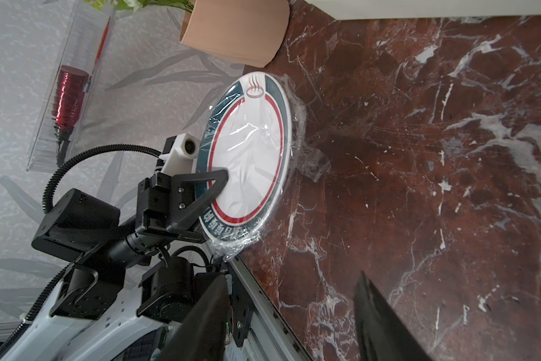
forward gripper travel left to the plate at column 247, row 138 - 195 mm
the plate left-right relation to gripper - left
